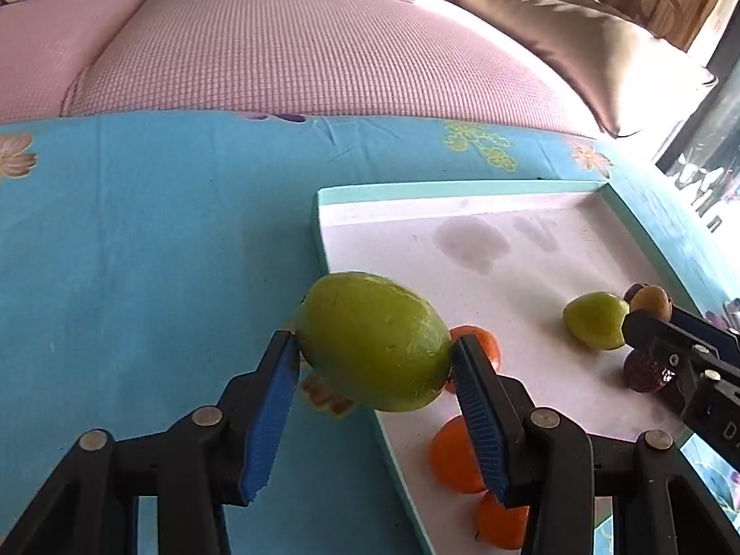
**To set a cup down as far from the tray at (499, 254) as possible, which side of the image should it go on, right or left?
A. right
B. left**
B

**Suppose a toy car drives from the tray at (499, 254) straight to the photo's left side. Does it have to cross the middle of the photo?
A. no
B. yes**
B

**Were the photo reflected across its horizontal midline, where would the blue flowered cloth at (45, 283) end up, right or left?
A. left
B. right**
A

**Compared with the spot now at the image centre, does the blue flowered cloth at (45, 283) slip out of the picture later or earlier when the camera turns left?
A. earlier
B. later**
B

